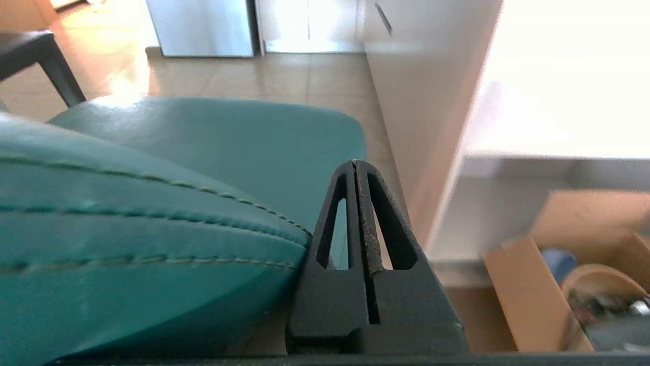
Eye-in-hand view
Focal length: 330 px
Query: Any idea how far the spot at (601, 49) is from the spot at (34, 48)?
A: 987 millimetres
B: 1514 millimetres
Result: A: 987 millimetres
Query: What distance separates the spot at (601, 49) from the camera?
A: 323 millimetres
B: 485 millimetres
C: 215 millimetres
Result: B: 485 millimetres
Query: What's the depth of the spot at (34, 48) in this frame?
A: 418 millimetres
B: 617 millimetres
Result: B: 617 millimetres
